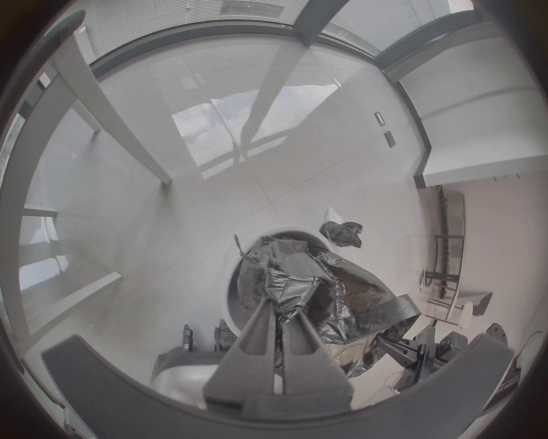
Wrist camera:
> Which object, pixel 287,233 or pixel 216,273, has more distance to the camera?
Pixel 216,273.
> I'm wondering how far pixel 181,286 is from pixel 250,148.
47.9 cm.
> How far off is pixel 384,140 from whoever took this picture?
81.1 cm.
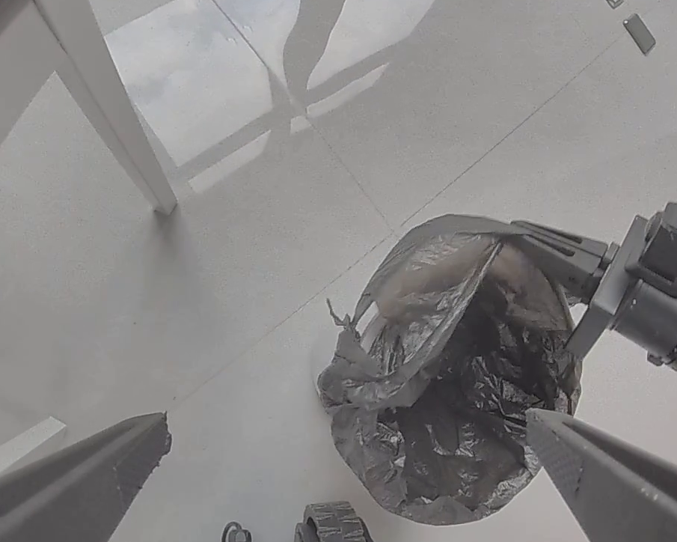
> Which object, pixel 272,74 or pixel 571,215, has more distance to the camera?
Pixel 571,215.
> I'm wondering how far pixel 571,215 is from pixel 576,206.
2.6 cm.
> How far off is pixel 576,206 from whoever took this picture?
68.4 cm.
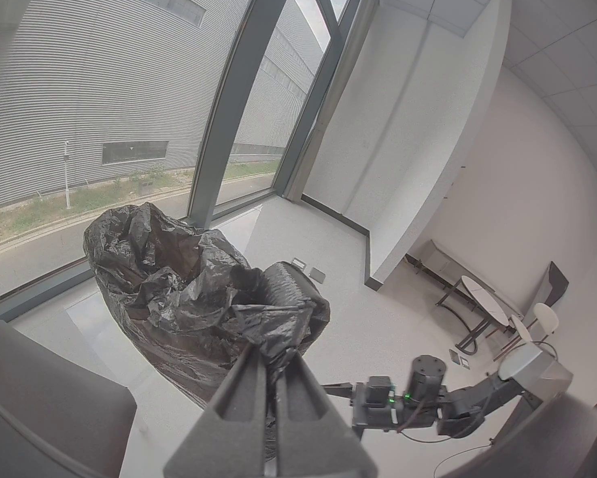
> Which object, pixel 335,119 or pixel 440,154, has more distance to the camera?
Pixel 335,119.
> I'm wondering how far pixel 350,360 is from pixel 440,154.
162.8 cm.
> How far off is pixel 275,113 from whoever took this picture?
171.7 cm.
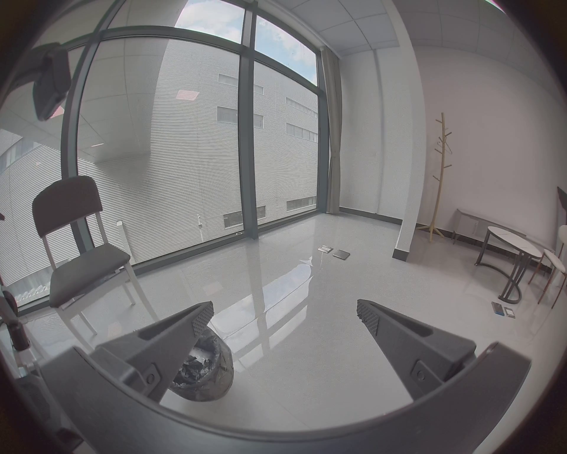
> Which object, pixel 355,95 or pixel 238,145, has more distance to the camera?
Pixel 355,95.
> I'm wondering how far pixel 235,347 is from pixel 195,249.
97.8 cm.
> How far off is pixel 285,249 from whoever took this picture?
140.9 cm.
